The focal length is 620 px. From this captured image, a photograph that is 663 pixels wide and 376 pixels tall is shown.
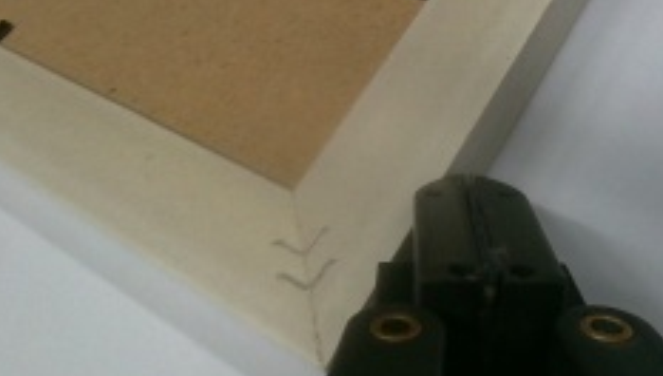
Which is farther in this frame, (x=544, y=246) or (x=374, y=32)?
(x=374, y=32)

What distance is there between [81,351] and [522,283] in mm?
96

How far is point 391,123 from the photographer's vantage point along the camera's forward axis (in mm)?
127

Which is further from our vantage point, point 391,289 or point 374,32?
point 374,32

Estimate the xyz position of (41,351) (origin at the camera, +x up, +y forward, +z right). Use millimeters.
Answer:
(-34, 134, -59)

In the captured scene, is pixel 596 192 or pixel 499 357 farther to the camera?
pixel 596 192

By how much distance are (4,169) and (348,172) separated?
8.9cm

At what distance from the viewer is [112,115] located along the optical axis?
0.563 feet

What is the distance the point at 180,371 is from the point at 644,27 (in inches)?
4.57

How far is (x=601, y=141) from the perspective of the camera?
116mm

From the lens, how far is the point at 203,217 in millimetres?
133

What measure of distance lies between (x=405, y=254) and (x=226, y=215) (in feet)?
0.158

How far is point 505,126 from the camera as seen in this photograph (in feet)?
0.367

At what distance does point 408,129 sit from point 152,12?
0.105 meters

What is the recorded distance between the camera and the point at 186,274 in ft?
0.390

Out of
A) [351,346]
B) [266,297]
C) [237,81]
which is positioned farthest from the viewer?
[237,81]

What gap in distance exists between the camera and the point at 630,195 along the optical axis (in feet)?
0.359

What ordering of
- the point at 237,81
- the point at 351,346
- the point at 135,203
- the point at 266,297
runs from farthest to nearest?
the point at 237,81, the point at 135,203, the point at 266,297, the point at 351,346

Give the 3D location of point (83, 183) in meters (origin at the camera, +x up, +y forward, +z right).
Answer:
(0.001, 0.150, -0.056)

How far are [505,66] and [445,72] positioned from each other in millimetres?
17

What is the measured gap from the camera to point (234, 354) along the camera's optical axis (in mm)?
100

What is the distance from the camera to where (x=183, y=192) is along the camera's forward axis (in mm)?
142

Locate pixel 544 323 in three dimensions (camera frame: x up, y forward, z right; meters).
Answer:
(-0.017, 0.074, 0.027)
